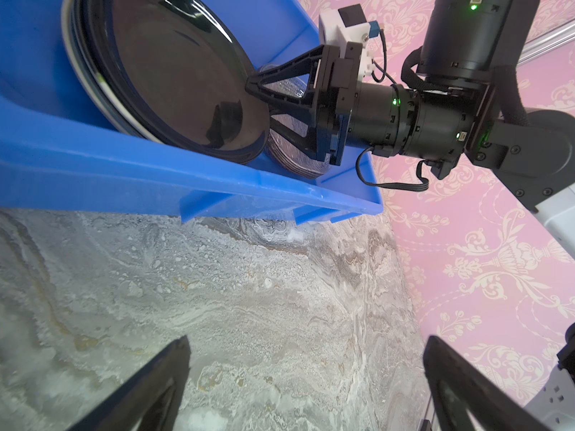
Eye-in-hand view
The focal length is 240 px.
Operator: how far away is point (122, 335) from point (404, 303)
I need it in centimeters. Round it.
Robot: 63 cm
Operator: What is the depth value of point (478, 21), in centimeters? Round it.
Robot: 16 cm
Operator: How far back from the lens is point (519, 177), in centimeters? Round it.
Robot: 18 cm
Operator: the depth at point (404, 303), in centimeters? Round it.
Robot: 62 cm
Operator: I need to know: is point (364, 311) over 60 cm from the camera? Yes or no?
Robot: No
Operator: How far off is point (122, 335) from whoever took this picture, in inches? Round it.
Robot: 6 in
